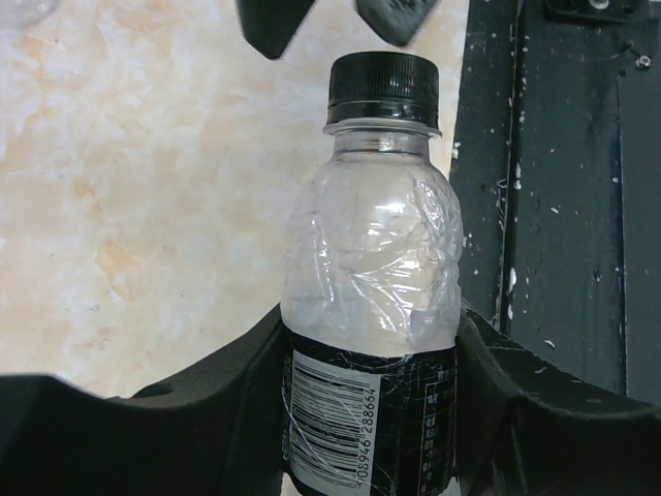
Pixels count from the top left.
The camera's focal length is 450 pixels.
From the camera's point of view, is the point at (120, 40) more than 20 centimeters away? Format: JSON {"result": true}
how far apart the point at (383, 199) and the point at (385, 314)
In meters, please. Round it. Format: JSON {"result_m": 0.03}
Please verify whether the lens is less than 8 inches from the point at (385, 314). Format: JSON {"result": true}
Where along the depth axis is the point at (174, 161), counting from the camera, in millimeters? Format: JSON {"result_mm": 272}
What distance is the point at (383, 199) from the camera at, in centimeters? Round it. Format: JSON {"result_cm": 10}
